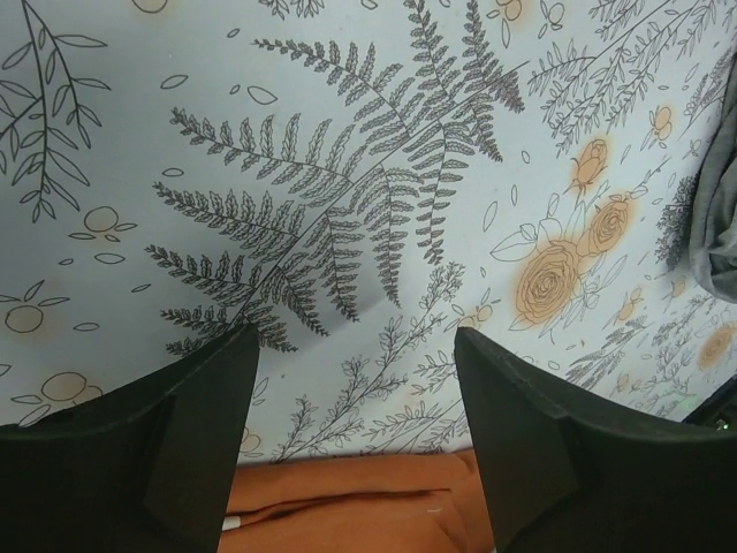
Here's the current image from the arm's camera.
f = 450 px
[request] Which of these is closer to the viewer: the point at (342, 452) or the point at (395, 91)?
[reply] The point at (395, 91)
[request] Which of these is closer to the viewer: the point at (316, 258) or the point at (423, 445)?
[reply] The point at (316, 258)
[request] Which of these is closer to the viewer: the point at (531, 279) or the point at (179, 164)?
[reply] The point at (179, 164)
